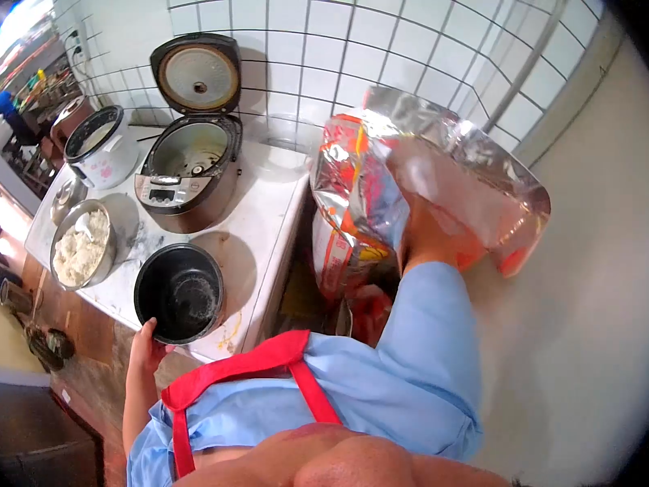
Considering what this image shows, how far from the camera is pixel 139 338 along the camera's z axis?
0.342m

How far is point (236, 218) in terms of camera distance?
607mm

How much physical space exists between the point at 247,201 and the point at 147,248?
0.997ft

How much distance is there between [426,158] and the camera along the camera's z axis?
0.534m

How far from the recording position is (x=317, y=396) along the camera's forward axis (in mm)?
194

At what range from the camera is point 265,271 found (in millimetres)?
580

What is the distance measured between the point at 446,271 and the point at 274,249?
0.432m

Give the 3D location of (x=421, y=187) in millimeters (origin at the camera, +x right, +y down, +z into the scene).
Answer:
(233, -135, 557)

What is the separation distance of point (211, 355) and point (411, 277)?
1.513ft

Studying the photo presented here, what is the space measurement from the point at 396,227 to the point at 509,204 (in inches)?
8.73

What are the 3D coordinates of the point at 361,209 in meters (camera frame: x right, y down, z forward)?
(0.046, -0.042, 0.304)

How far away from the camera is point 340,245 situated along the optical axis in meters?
0.717

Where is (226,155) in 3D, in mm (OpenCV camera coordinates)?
(-222, -203, 515)

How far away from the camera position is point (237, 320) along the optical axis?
51.9 cm

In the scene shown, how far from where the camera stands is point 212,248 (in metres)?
0.576

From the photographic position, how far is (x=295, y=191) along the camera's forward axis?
2.237ft
